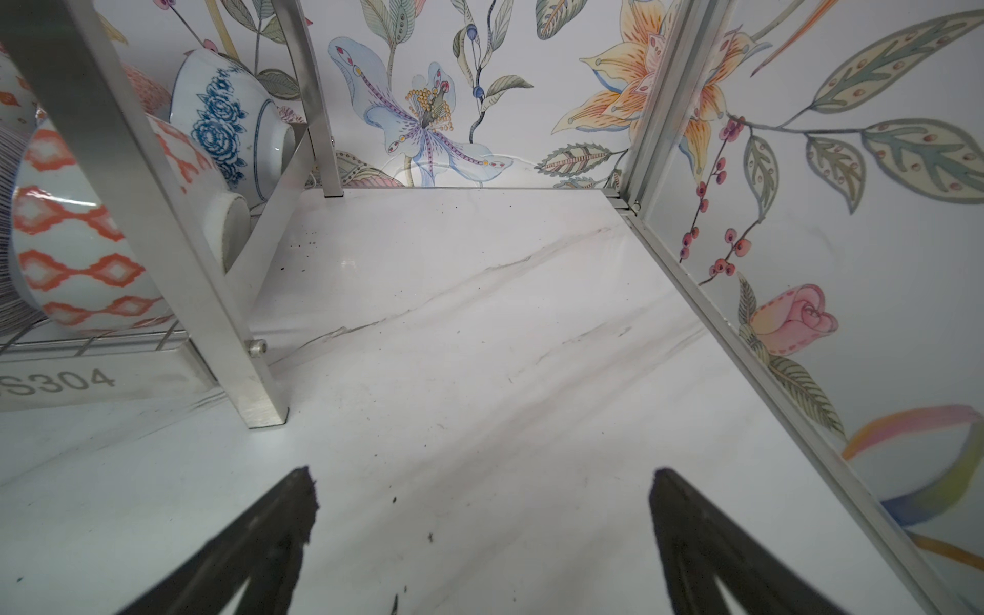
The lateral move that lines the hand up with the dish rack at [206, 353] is 12.3 cm to the left.
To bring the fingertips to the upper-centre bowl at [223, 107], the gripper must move 17.1 cm to the left, 8.7 cm up and 20.2 cm forward.
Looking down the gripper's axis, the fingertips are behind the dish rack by 6.8 cm.
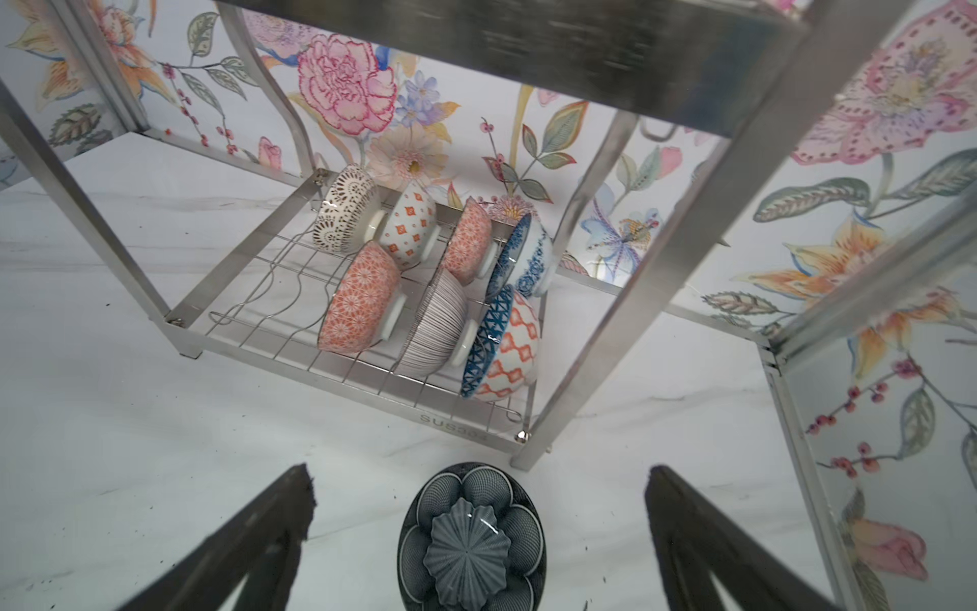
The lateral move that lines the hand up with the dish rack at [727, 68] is 7.9 cm to the right.
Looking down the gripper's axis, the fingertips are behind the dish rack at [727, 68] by 5.8 cm.
